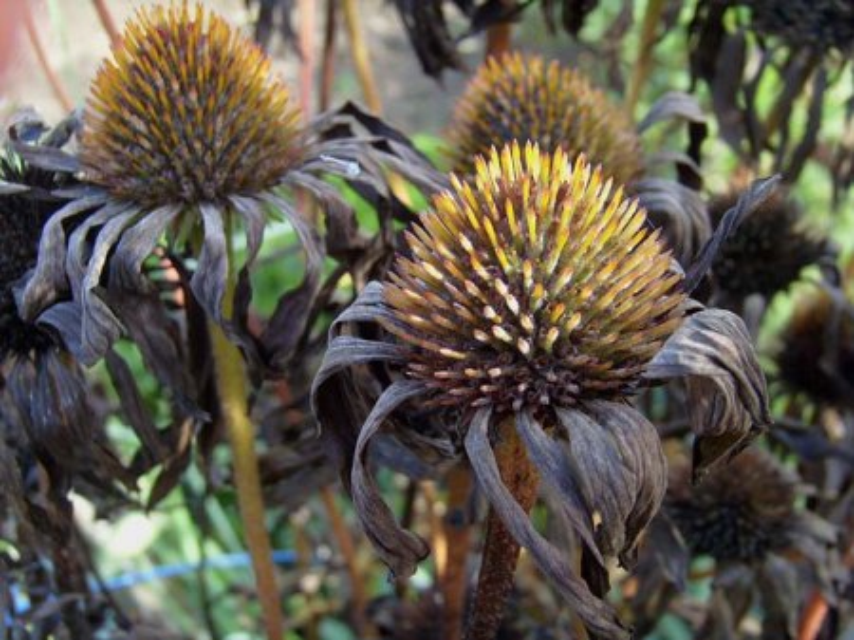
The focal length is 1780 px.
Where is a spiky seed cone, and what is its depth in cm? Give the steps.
Location: (534, 287)
Opposite edges: (389, 302), (678, 276)
Apparent size = √((678 − 389)² + (302 − 276)²) = 290 px
Real size ≈ 3.4 cm
Depth = focal length × real size / apparent size = 1780 × 3.4 / 290 = 20.9 cm
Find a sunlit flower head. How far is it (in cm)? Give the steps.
Location: (541, 116)
Opposite edges: (460, 99), (636, 135)
Apparent size = √((636 − 460)² + (135 − 99)²) = 180 px
Real size ≈ 2.8 cm
Depth = focal length × real size / apparent size = 1780 × 2.8 / 180 = 27.7 cm
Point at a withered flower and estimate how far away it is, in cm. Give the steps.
Location: (538, 356)
Opposite edges: (416, 226), (663, 492)
Apparent size = √((663 − 416)² + (492 − 226)²) = 363 px
Real size ≈ 4.2 cm
Depth = focal length × real size / apparent size = 1780 × 4.2 / 363 = 20.6 cm
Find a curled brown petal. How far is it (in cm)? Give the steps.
Location: (369, 492)
Opposite edges: (380, 395), (393, 576)
Apparent size = √((393 − 380)² + (576 − 395)²) = 181 px
Real size ≈ 2.1 cm
Depth = focal length × real size / apparent size = 1780 × 2.1 / 181 = 20.7 cm
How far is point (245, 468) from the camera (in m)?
0.261
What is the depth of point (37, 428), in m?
0.251
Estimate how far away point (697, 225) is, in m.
0.262
